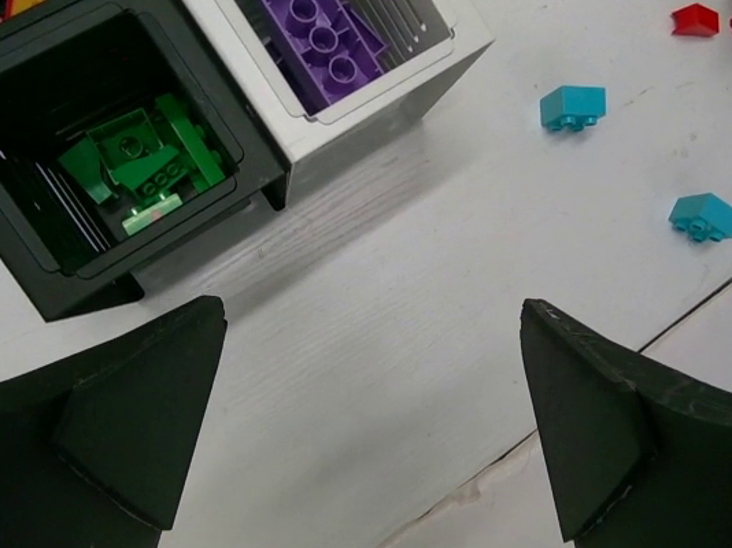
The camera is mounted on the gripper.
Suppose the red lego at <695, 21> were carried across to the other side of the gripper. Would the gripper then be to the left of it, as the camera sees it? -> No
Scanning this image left to right, as in English, would you reach the red lego at <695, 21> before or after the centre? -> After
